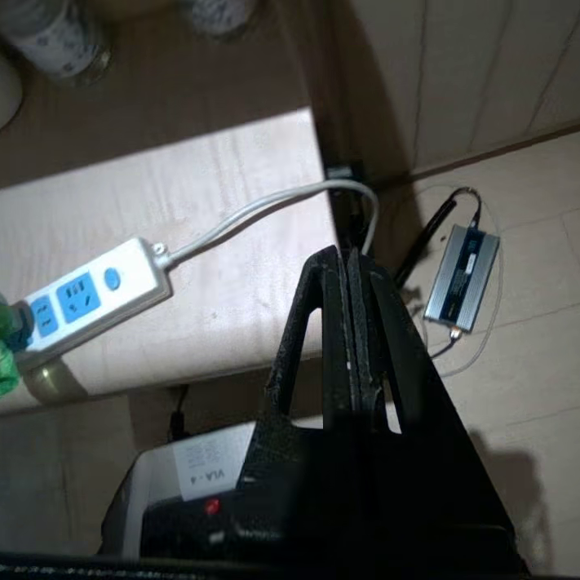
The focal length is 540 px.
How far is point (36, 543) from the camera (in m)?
1.164
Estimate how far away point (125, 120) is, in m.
0.520
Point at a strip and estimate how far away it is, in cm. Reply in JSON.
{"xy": [97, 297], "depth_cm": 45.1}
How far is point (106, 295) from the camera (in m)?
0.449
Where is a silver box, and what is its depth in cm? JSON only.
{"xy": [463, 276], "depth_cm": 109.5}
